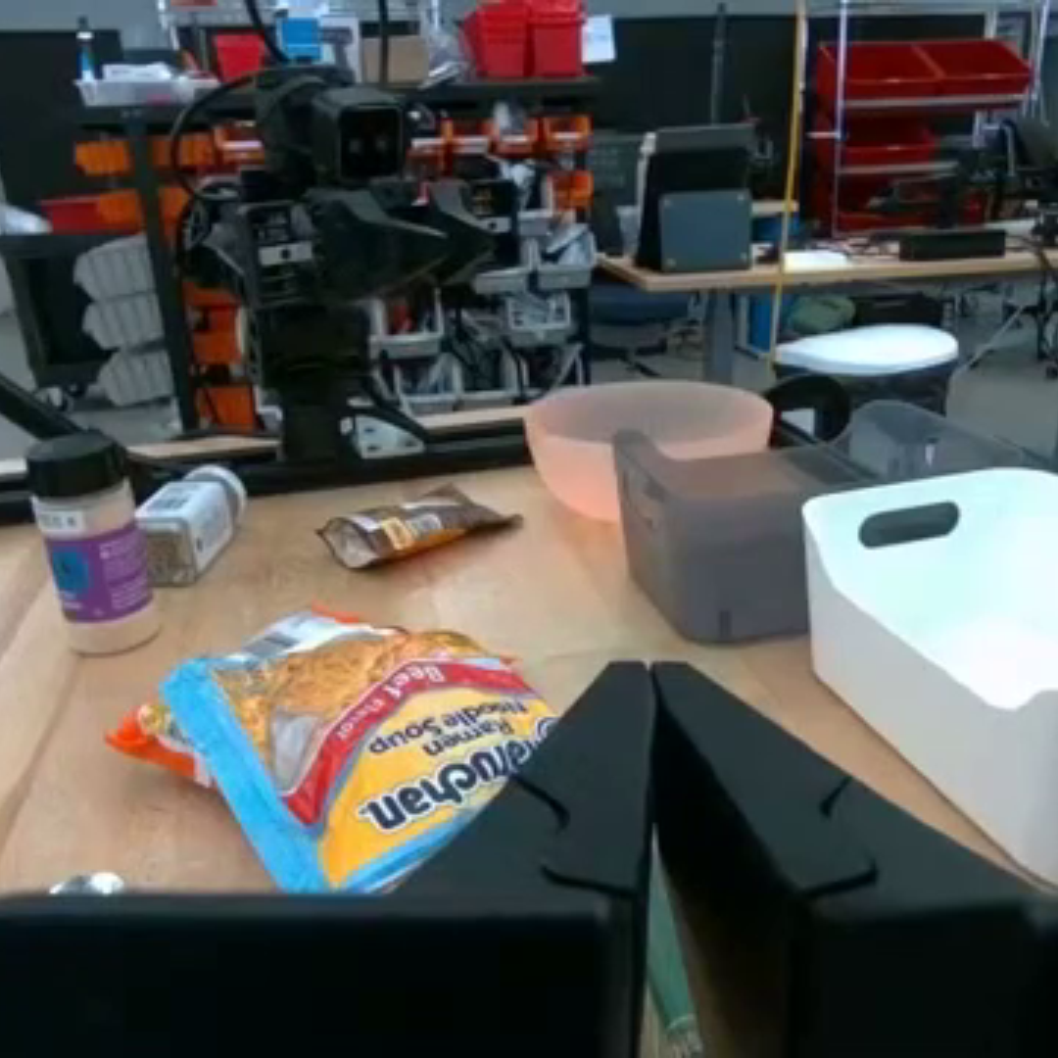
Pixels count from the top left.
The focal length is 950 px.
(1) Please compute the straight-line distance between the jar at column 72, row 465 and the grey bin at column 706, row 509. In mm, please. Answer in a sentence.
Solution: The distance separating the jar at column 72, row 465 and the grey bin at column 706, row 509 is roughly 313 mm.
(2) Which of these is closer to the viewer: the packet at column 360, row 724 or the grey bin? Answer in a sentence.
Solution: For the packet at column 360, row 724 versus the grey bin, closer to the camera is the packet.
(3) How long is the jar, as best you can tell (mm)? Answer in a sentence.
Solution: Lengthwise, the jar comes in at around 115 mm.
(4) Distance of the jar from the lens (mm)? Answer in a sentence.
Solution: From the viewpoint of this photo, the jar is 467 mm away.
